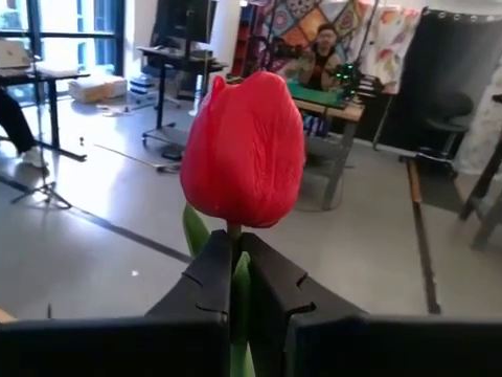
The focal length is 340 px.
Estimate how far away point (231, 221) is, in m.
0.10
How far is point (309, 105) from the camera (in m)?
2.78
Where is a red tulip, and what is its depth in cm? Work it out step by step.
Location: (243, 160)
Edge pixels: (191, 134), (304, 161)
Apparent span = √((304 − 191)² + (161 − 134)²) = 116 px
Real span ≈ 3.5 cm
Distance = focal length × real span / apparent span = 340 × 3.5 / 116 = 10.3 cm
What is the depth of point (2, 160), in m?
3.07
